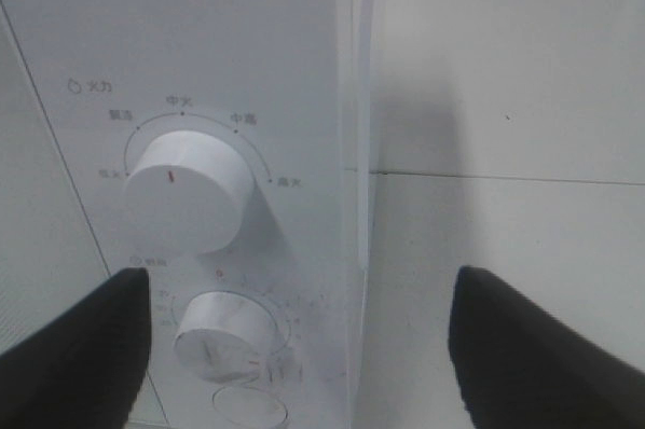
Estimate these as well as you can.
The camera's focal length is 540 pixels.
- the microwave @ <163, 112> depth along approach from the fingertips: 0.057 m
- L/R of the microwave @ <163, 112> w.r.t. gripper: left
